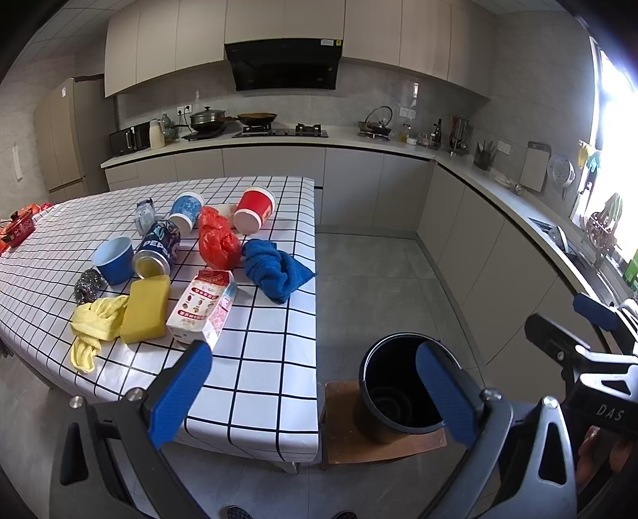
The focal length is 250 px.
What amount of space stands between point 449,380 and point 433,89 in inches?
99.47

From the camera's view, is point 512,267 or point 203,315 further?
point 512,267

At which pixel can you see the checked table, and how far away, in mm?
(258, 371), 236 mm

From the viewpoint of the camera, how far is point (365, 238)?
80.01 inches

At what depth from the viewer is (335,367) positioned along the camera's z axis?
44.84 inches

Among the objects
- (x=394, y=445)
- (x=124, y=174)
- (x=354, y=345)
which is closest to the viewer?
(x=394, y=445)

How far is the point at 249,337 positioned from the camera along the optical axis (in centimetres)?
26.9

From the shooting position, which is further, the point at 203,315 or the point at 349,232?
the point at 349,232

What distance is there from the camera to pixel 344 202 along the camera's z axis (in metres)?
1.857

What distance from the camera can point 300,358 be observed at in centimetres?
25.5

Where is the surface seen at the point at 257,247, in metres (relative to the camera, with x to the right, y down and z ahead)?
(-0.073, -0.035, 0.327)

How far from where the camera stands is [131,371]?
21.1 cm

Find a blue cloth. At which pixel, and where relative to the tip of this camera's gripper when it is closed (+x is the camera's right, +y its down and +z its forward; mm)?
(275, 270), offset (-44, -38, 174)

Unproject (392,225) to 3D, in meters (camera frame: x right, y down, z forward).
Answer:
(0.695, -0.404, 1.988)

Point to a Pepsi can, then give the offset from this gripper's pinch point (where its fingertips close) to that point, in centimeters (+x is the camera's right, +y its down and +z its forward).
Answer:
(158,248), offset (-21.7, -6.9, 16.8)

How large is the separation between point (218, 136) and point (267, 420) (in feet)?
6.647

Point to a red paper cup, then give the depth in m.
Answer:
(254,210), 0.411 m

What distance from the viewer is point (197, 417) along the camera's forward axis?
0.188 m

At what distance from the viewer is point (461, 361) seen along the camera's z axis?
45.25 inches

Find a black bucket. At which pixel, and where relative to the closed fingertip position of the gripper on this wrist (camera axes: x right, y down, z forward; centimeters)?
(398,395), offset (25.5, 31.8, 48.2)

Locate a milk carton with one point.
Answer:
[202, 304]

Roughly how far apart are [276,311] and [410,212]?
1899mm

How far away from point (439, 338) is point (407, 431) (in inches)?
43.65
